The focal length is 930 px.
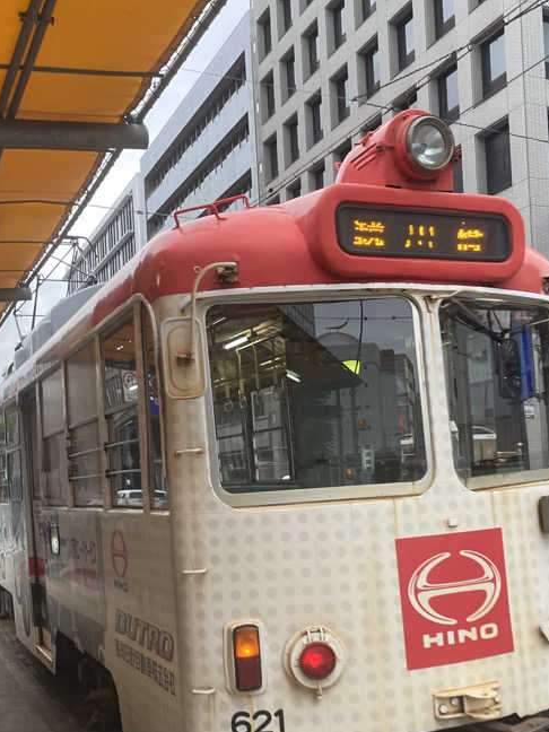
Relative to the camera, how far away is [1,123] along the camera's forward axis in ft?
22.0

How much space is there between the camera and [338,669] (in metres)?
3.71

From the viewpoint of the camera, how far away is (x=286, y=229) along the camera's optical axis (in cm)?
408

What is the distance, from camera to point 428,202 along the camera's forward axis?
167 inches

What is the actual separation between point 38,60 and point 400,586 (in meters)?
4.12

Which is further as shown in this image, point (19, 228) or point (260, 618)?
point (19, 228)

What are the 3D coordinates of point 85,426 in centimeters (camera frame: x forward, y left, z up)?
(551, 110, -36)

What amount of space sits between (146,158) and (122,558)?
5523 centimetres

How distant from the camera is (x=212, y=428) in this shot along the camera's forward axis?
3.93m

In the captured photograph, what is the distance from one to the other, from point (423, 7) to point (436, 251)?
1182 inches

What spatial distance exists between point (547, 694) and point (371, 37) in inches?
1322

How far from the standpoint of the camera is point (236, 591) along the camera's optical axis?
12.3ft

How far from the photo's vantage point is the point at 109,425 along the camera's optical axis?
4.92 meters

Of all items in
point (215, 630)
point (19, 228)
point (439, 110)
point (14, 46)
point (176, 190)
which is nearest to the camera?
point (215, 630)

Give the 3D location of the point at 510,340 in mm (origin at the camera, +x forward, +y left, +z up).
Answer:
(4405, -1118, 120)

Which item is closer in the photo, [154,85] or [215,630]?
[215,630]

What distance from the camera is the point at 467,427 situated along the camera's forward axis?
13.6 feet

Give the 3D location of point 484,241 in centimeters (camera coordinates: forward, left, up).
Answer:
(433, -97, 57)

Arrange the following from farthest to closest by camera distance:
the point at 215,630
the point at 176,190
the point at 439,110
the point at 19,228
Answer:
the point at 176,190
the point at 439,110
the point at 19,228
the point at 215,630

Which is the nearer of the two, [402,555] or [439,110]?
[402,555]

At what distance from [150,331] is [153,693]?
1.65 m

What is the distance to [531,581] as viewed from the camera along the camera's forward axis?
4102 mm

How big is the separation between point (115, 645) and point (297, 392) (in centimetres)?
191
